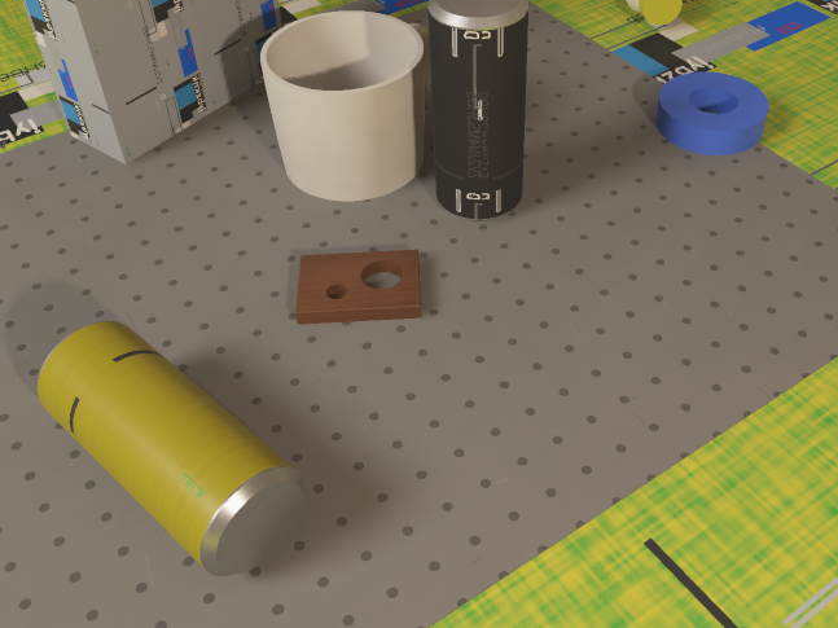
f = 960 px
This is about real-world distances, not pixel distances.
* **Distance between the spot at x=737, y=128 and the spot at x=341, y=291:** 0.276m
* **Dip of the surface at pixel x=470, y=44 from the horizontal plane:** 90 degrees
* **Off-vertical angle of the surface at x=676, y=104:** 90 degrees
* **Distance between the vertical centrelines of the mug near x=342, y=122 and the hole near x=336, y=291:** 0.135m
